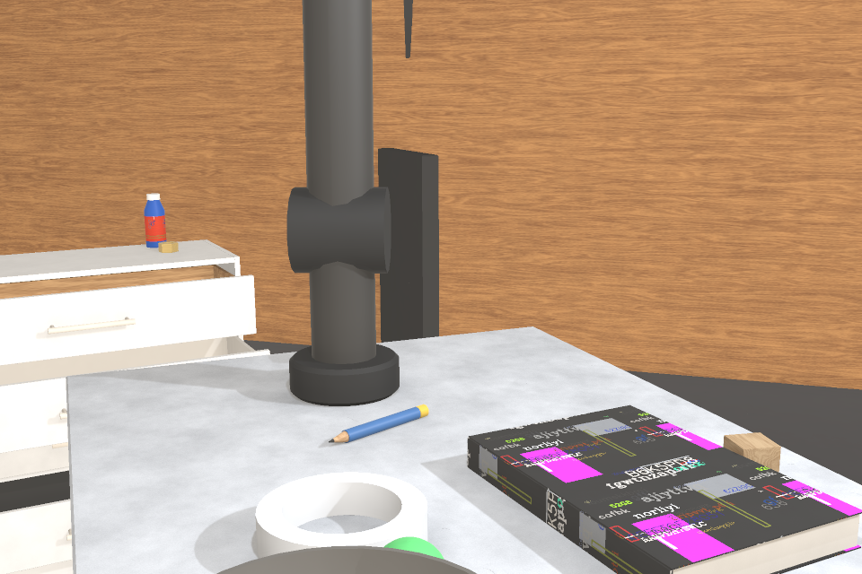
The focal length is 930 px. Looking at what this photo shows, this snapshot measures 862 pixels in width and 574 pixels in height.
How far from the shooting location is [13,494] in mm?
2050

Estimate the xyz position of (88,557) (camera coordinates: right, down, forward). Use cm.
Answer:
(-21.2, 16.8, 57.6)

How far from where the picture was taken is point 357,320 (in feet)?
2.82

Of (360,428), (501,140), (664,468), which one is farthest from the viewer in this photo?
(501,140)

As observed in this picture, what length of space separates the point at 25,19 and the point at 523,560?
4202 mm

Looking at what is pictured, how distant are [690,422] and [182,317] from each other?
4.216 feet

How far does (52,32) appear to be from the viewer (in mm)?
4068

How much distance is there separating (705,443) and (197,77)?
11.704 feet

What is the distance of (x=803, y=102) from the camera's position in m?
3.23

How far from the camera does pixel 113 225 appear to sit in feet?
13.68

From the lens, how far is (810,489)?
610 millimetres

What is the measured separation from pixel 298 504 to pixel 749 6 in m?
3.08

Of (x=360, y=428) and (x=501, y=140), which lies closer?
(x=360, y=428)

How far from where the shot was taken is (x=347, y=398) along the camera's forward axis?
846 millimetres

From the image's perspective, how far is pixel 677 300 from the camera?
11.462 feet

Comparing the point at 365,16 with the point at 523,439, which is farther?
the point at 365,16

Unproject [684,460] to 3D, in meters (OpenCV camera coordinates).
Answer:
(0.180, 0.123, 0.658)
